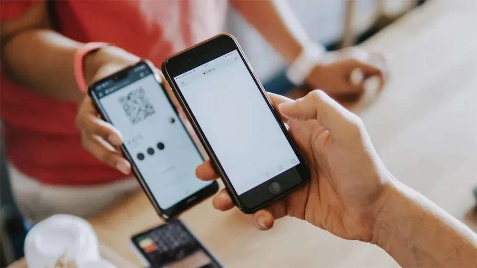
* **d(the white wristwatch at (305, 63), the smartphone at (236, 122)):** 24.3 cm.
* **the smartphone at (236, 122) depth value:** 54.6 cm.
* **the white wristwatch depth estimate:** 76.8 cm.
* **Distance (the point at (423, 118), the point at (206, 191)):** 24.4 cm.
